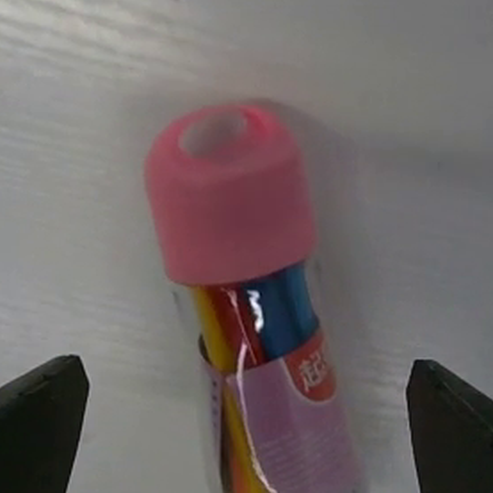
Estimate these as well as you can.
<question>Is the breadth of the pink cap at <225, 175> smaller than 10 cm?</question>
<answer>Yes</answer>
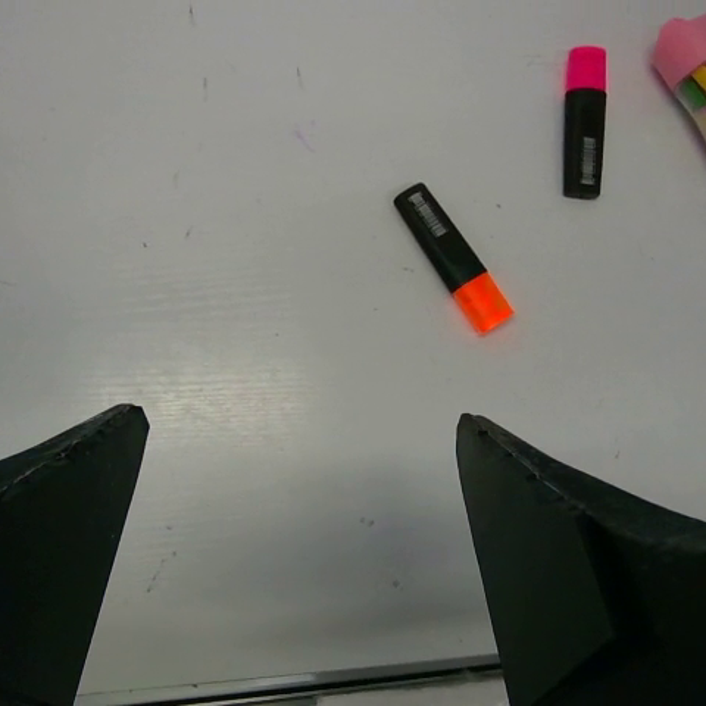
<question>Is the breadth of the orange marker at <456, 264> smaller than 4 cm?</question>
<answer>Yes</answer>
